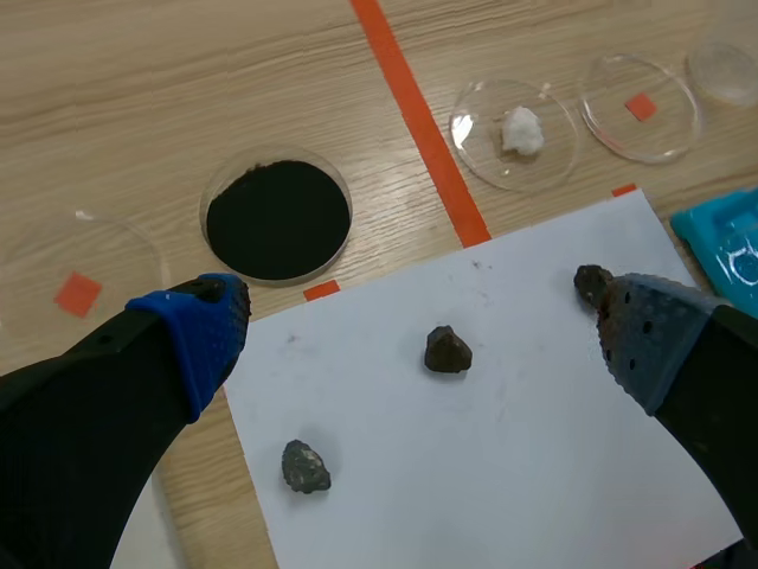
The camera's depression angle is 70°.
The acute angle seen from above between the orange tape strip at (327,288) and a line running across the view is 25°.
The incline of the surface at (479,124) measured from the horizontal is 1°.
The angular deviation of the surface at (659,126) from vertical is 89°.
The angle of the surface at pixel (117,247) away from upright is 90°.
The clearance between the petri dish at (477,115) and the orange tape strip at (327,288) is 12 cm.
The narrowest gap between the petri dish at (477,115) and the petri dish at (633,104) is 1 cm.
